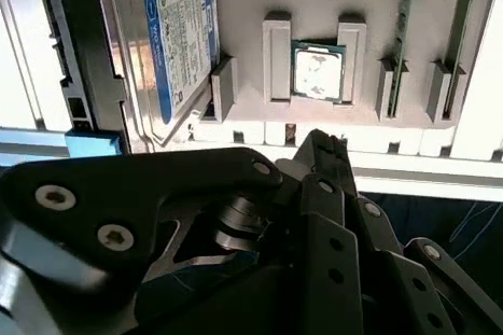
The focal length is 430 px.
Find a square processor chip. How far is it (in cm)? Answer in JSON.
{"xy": [319, 64], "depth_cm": 28.0}
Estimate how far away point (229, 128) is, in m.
0.327
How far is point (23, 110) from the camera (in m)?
0.330
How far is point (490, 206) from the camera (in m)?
1.345
